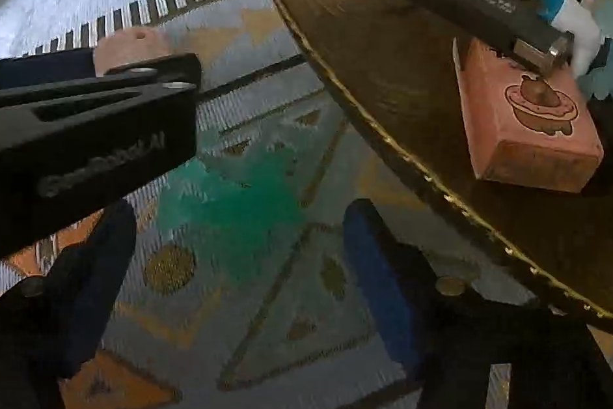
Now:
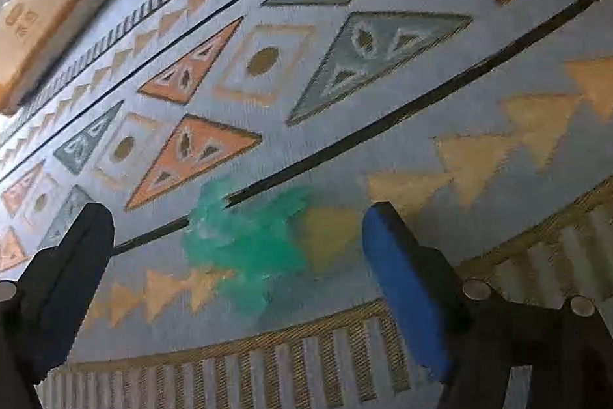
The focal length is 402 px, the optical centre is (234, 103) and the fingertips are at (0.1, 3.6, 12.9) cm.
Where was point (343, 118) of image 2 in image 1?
[307, 394]
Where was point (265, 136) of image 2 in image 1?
[185, 394]
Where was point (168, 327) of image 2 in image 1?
out of view
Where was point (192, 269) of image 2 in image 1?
out of view
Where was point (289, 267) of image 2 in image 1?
out of view
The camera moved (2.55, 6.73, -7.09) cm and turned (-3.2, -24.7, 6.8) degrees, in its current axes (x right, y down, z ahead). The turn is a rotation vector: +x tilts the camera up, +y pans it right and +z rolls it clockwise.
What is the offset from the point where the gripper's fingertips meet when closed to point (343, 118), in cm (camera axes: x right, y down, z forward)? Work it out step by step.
In image 1: (307, 394)
Lens distortion: too large to triangulate
Depth by eye ≈ 14.8 cm
Right of the camera = (x - centre x) * depth / focal length = (343 - 234) * 14.8 / 402 = 4.0 cm
Down from the camera = (y - centre y) * depth / focal length = (118 - 103) * 14.8 / 402 = 0.6 cm
From the fingertips = (right, down, depth) - fingertips = (4.0, 0.6, 14.8) - (0.1, 3.6, 12.9) = (3.9, -3.0, 1.9) cm
Between the fingers? no
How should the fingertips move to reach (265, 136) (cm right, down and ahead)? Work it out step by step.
In image 1: (185, 394)
Lens distortion: too large to triangulate
Depth by eye ≈ 16.8 cm
Right of the camera = (x - centre x) * depth / focal length = (265 - 234) * 16.8 / 402 = 1.3 cm
Down from the camera = (y - centre y) * depth / focal length = (136 - 103) * 16.8 / 402 = 1.4 cm
From the fingertips = (right, down, depth) - fingertips = (1.3, 1.4, 16.8) - (0.1, 3.6, 12.9) = (1.2, -2.2, 3.9) cm
Between the fingers? no
